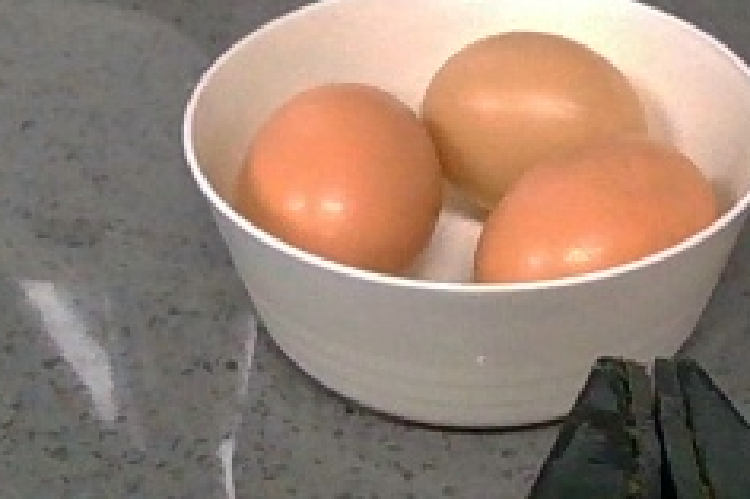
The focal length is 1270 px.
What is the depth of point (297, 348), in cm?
24.2
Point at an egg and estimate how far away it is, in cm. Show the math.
Pixel: (338, 176)
Edges: (258, 127), (437, 216)
Size in pixels = √((437 − 258)² + (216 − 127)²) = 200 px
Actual size ≈ 4.1 cm
Distance from the camera = focal length × actual size / size in pixels = 1270 × 4.1 / 200 = 26.0 cm
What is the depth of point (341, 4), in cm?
29.5
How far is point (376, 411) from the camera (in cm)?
24.9
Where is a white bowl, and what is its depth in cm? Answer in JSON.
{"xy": [430, 348], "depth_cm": 22.0}
